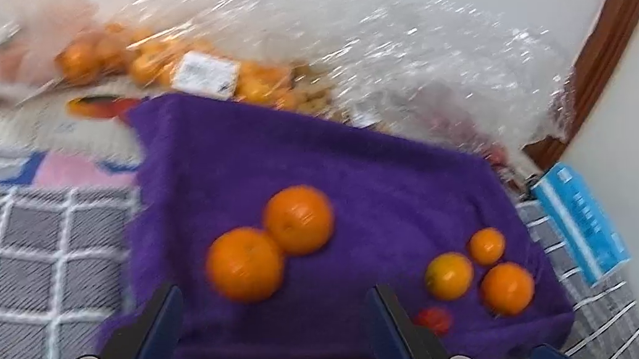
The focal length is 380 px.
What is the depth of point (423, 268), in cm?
26.6
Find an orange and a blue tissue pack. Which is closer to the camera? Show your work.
Orange: pixel (244, 265), depth ~ 18.8 cm
Blue tissue pack: pixel (597, 248), depth ~ 31.7 cm
Depths: 18.8 < 31.7
Answer: orange
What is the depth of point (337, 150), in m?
0.326
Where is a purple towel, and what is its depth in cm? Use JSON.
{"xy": [409, 201], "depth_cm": 31.6}
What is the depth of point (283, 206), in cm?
22.3
